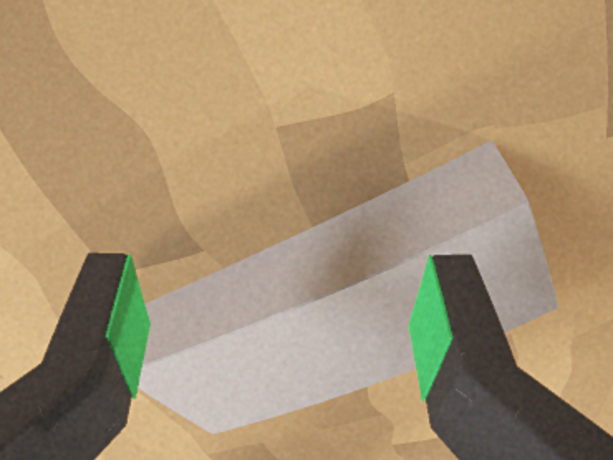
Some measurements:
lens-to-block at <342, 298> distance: 154 millimeters.
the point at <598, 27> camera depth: 132 millimeters.
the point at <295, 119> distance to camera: 147 millimeters.
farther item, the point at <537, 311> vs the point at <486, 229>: The point at <537, 311>.
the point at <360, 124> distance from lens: 150 millimeters.
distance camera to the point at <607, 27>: 132 millimeters.
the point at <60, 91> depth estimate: 133 millimeters.
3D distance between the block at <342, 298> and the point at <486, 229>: 46 millimeters.
